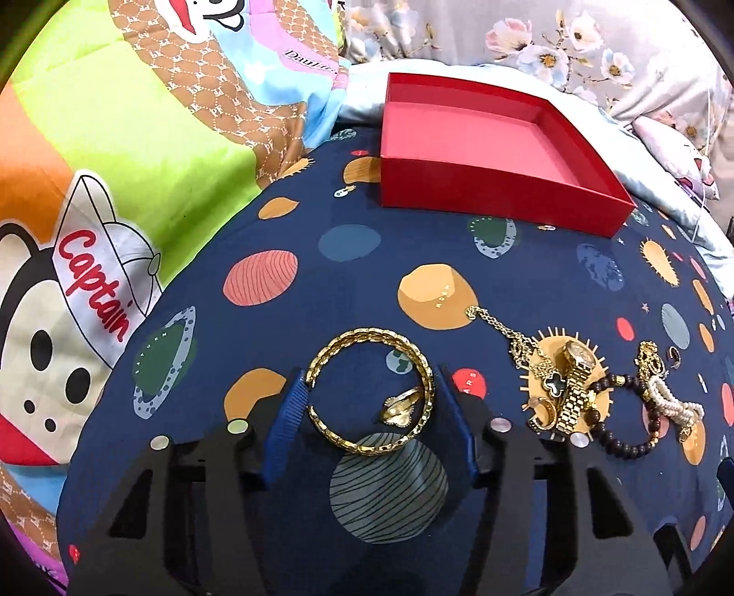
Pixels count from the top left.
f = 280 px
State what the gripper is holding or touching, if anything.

A gold bangle is between the gripper's fingers, which seem to be at or near its sides.

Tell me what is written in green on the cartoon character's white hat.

The writing is red, not green; it says "Captain".

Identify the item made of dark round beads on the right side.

It is a beaded bracelet.

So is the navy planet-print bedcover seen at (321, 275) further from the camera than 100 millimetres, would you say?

Yep.

